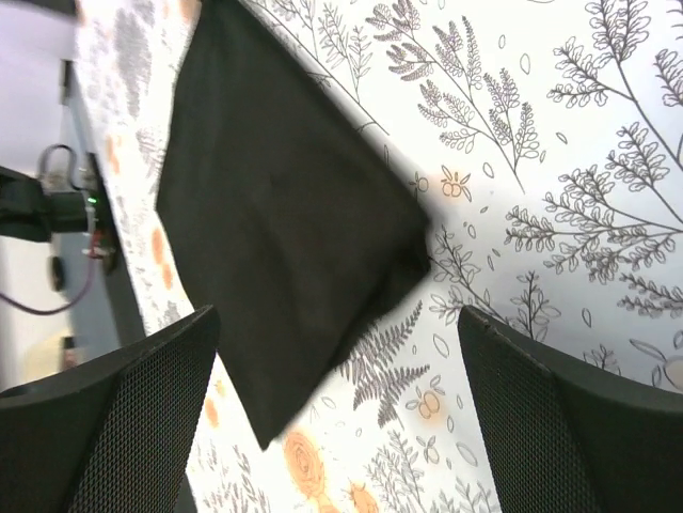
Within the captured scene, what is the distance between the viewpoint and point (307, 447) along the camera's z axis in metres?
0.262

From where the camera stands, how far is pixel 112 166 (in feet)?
1.846

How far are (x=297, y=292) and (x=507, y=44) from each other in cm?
15.1

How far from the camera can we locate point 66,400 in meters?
0.070

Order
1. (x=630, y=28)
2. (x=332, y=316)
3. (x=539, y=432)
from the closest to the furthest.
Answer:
(x=539, y=432) → (x=630, y=28) → (x=332, y=316)

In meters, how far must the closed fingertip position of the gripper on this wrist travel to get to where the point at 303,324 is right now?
0.086

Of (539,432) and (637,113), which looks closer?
(539,432)

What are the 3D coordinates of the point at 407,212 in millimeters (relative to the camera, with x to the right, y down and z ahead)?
(27, -21, 176)

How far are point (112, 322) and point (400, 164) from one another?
607 mm

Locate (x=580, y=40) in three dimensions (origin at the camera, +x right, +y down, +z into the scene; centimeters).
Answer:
(7.4, -6.9, 12.9)

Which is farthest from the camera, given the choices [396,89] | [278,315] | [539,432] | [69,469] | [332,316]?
[278,315]

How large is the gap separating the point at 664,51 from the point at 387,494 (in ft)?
0.690

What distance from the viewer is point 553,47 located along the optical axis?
0.441ft

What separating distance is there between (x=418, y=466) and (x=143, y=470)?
0.450 ft

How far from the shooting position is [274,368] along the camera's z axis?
261 mm

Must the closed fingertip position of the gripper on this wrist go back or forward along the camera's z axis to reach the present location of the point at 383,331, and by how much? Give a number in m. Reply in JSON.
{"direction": "forward", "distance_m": 0.054}

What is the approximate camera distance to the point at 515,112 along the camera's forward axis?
0.146m

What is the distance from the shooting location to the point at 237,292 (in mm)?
281

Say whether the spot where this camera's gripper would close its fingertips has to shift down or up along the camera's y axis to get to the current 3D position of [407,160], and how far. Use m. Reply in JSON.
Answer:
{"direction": "up", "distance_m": 0.063}

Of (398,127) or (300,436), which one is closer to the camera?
(398,127)

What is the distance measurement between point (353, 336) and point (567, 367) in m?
0.134

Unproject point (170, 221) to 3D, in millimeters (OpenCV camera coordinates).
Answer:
(-153, -35, 372)

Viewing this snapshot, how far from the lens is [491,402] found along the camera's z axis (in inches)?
4.63

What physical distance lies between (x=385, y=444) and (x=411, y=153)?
5.55 inches

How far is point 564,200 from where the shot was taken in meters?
0.136

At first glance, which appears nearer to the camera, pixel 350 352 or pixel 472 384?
pixel 472 384

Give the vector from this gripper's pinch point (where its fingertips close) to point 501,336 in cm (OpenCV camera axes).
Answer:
(4.4, 0.1, -3.7)
